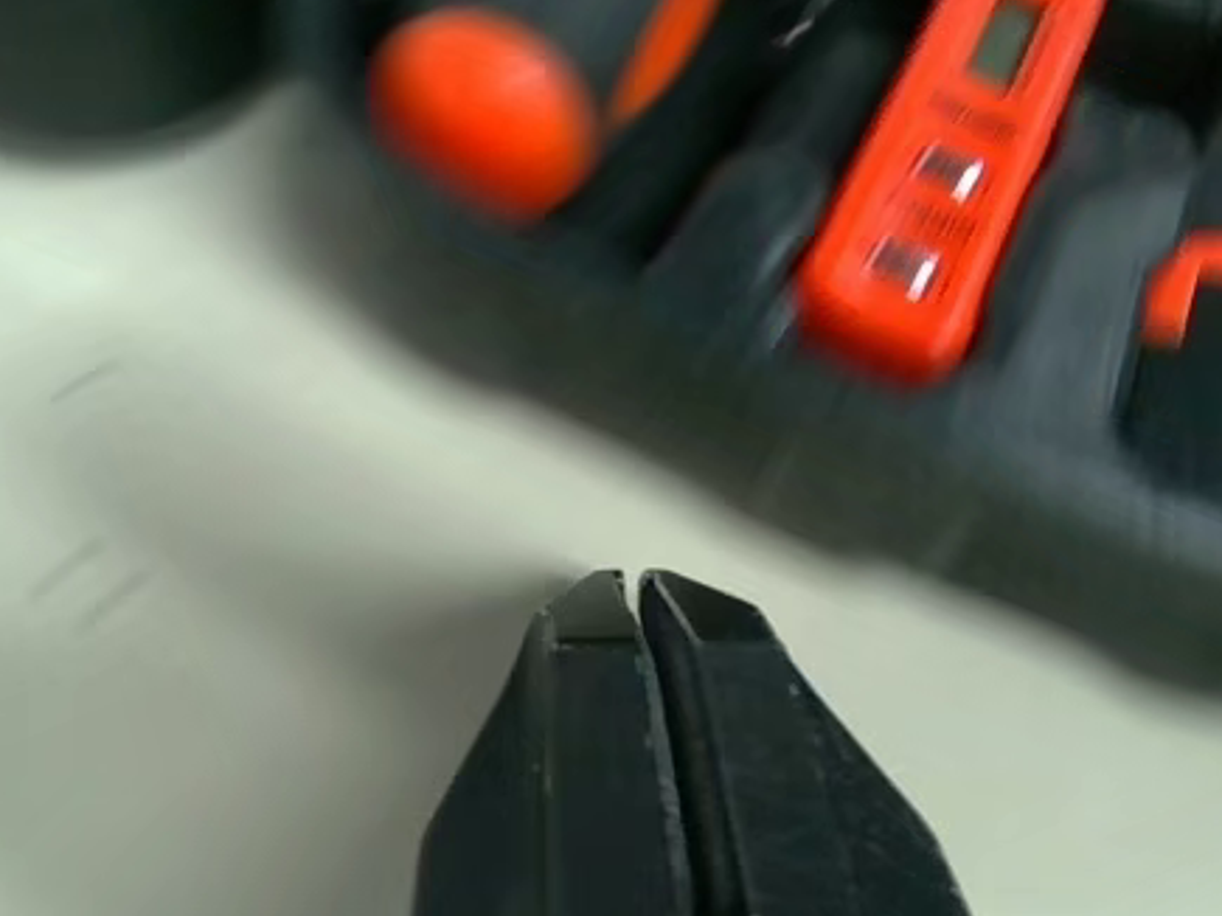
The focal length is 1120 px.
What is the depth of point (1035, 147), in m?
0.113
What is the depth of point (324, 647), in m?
0.107
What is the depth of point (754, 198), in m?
0.107
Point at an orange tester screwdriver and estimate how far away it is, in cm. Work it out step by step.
Pixel: (950, 130)
Edge pixels: (897, 77), (1047, 149)
Apparent span = sqrt((1047 - 897)**2 + (149 - 77)**2) = 166 px
Physical span ~ 1.7 cm
Depth = focal length * physical span / apparent span = 1120 * 1.7 / 166 = 11.5 cm
